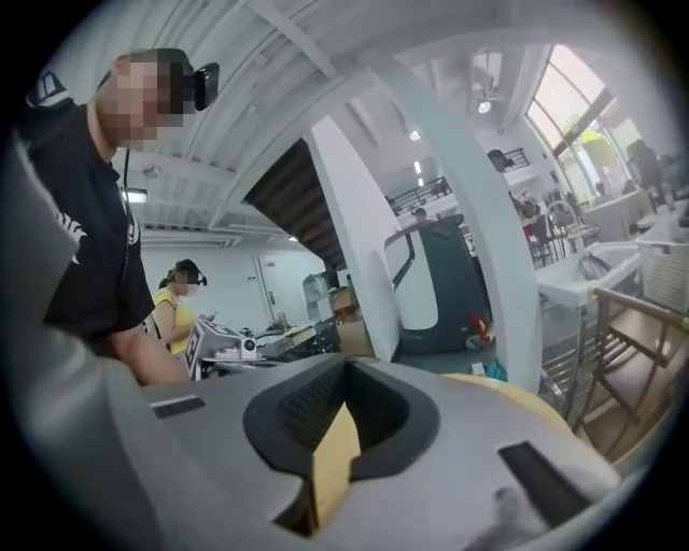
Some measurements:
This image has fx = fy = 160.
what is distance between the spot at pixel (245,160) and the spot at pixel (296,200)
Report lengths in meters.
Answer:
Approx. 0.85 meters.
distance from camera to the spot at pixel (294,230)? Report lengths in meters.
Answer:
Approx. 2.67 meters.
Find the distance between the spot at pixel (356,187) and the camera. Report lengths in meters.
Answer:
Approx. 1.79 meters.
Find the real distance, not the image one, between the spot at pixel (276,216) and the spot at pixel (356,187). Report lengths in meters.
Answer:
Approx. 1.37 meters.
How far back from the lens is the spot at pixel (276,216)? Report lengths in meters.
Answer:
Approx. 2.38 meters.
How far does the spot at pixel (245,160) lie from the point of view of this shot? Report lengths in meters.
Answer:
Approx. 1.44 meters.
